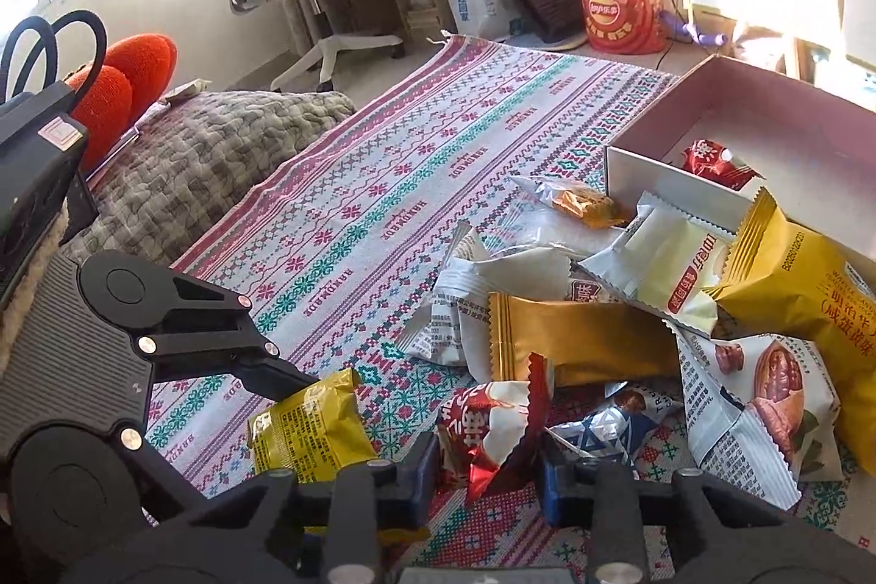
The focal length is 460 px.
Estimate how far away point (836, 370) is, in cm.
13.8
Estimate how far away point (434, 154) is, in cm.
33.6
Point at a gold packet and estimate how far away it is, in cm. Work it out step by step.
Location: (585, 338)
Edges: (580, 385), (586, 302)
Size in the image = sqrt((586 - 580)^2 + (385 - 302)^2) = 83 px
True size ≈ 3.4 cm
Distance from the camera = focal length * true size / size in the image = 460 * 3.4 / 83 = 18.8 cm
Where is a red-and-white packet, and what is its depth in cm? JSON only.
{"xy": [494, 427], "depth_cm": 12.1}
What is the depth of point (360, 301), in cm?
26.0
